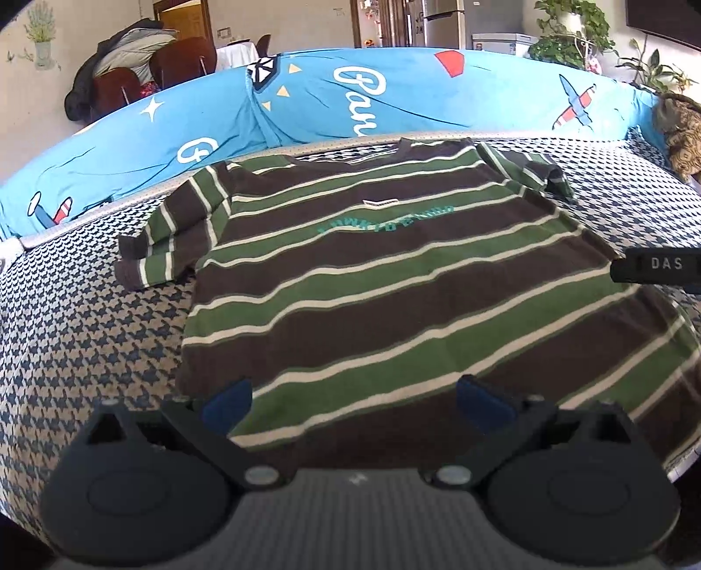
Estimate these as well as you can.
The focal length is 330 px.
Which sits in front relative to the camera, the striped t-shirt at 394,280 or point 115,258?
the striped t-shirt at 394,280
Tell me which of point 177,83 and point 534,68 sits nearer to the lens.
point 534,68
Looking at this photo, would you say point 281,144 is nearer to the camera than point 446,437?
no
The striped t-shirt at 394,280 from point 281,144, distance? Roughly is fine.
0.37 metres
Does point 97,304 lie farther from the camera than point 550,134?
no
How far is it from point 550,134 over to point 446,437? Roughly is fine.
0.64 metres
